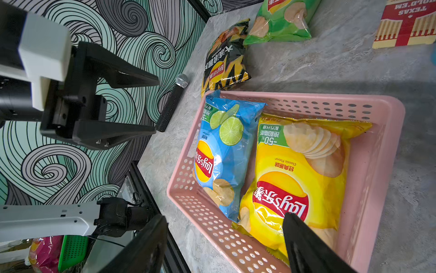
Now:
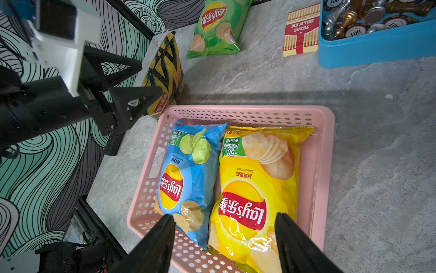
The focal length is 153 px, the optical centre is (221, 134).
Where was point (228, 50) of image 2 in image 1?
[295, 36]
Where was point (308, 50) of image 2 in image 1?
[416, 41]
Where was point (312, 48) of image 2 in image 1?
[425, 39]
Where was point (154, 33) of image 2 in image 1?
[210, 15]
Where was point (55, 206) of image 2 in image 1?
[115, 165]
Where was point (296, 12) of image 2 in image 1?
out of view
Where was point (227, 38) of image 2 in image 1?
[298, 21]
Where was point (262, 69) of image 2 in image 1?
[337, 63]
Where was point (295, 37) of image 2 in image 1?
[399, 22]
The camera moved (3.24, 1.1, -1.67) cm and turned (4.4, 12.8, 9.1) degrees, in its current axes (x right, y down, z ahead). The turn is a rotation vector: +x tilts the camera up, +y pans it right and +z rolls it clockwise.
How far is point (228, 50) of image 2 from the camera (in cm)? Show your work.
Same point in image 1: (295, 36)
Lens distortion: small, but non-square pixels can throw off triangulation
Estimated depth ≈ 37.9 cm
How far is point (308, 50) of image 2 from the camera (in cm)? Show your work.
Same point in image 1: (416, 41)
Lens distortion: small, but non-square pixels can throw off triangulation
Estimated depth ≈ 30.0 cm
